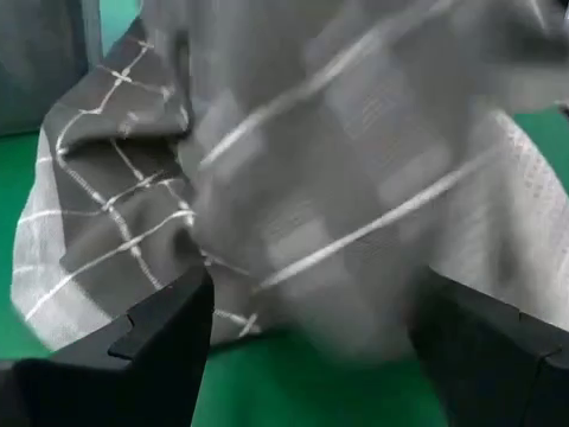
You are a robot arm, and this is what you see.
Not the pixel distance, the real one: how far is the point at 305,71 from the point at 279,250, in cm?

4.5 cm.

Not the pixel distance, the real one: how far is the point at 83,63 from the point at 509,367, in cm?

24.4 cm.

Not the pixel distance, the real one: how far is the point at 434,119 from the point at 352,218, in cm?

2.9 cm.

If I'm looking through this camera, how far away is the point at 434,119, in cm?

8.8 cm.

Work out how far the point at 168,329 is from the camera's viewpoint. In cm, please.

6.9 cm.

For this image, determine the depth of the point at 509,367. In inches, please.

2.6 in.

